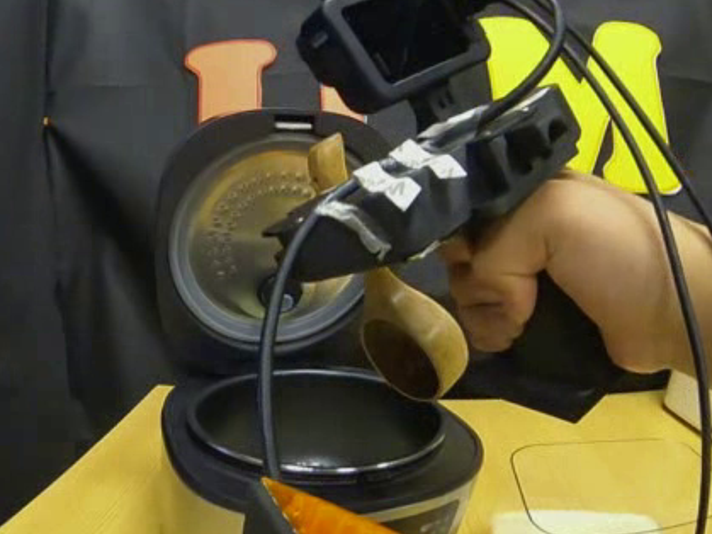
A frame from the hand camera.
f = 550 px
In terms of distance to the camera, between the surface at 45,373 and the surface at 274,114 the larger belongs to the surface at 45,373.
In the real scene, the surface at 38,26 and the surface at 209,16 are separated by thirty-three centimetres, point to point.
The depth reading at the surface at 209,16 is eighty-two centimetres.
